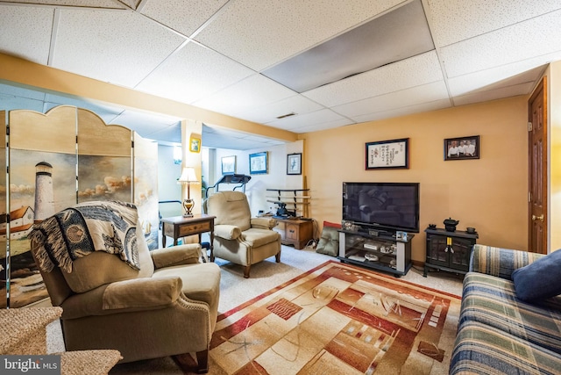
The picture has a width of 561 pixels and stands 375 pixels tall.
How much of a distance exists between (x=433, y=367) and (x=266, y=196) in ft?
13.6

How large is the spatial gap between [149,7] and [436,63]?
2190 mm

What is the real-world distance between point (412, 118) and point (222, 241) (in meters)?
3.30

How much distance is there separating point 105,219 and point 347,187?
305 centimetres

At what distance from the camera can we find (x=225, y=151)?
6.31 m

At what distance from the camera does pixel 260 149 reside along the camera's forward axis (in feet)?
17.4

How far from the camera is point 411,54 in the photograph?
177cm

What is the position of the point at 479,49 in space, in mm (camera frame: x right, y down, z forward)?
(1517, -1047, 1666)

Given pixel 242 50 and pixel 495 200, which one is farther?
pixel 495 200

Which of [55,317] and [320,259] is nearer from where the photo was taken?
[55,317]

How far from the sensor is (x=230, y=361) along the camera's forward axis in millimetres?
1469

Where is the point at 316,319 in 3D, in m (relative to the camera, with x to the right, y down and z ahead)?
(0.31, 1.15, 1.92)

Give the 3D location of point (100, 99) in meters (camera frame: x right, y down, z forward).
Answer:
(-1.84, -0.89, 2.23)

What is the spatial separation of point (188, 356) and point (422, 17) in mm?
2705

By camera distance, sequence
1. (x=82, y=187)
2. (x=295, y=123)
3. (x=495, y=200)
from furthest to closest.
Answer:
(x=295, y=123) > (x=495, y=200) > (x=82, y=187)

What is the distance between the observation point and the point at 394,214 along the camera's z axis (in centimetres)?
304

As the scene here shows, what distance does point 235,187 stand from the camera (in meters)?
5.48

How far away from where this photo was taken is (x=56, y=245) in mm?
1211

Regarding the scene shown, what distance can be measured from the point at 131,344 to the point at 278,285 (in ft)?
4.99

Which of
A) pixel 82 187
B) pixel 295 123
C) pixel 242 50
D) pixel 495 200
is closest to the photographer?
pixel 242 50

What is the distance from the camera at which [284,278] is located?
8.87 ft

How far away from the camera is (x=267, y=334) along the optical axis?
1726 millimetres

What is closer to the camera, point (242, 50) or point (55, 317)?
point (55, 317)
